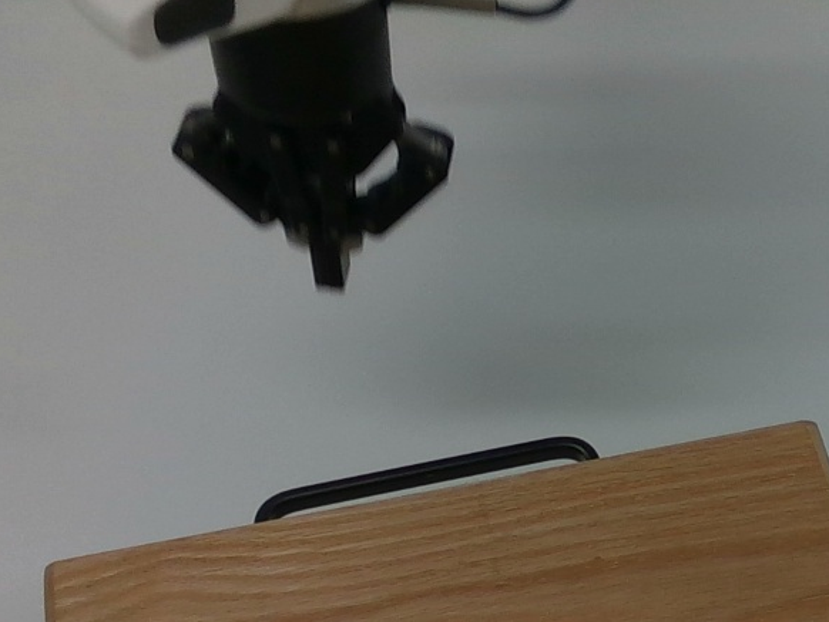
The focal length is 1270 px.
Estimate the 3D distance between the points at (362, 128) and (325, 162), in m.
0.023
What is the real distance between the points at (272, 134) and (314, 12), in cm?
6.8
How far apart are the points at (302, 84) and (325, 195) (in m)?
0.079
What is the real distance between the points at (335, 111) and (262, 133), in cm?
4.8
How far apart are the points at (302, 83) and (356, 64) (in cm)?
2.4
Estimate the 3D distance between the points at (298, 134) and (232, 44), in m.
0.065
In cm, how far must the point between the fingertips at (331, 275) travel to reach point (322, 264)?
1.9
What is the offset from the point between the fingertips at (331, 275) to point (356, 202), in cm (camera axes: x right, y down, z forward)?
2.0, -2.9, -4.3
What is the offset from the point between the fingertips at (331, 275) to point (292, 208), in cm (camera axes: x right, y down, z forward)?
-0.9, -2.4, -5.2
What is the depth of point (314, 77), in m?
0.511
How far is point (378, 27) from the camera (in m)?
0.518
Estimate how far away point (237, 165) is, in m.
0.591
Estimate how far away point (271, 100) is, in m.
0.519
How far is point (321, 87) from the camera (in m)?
0.516
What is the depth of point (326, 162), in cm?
56.6
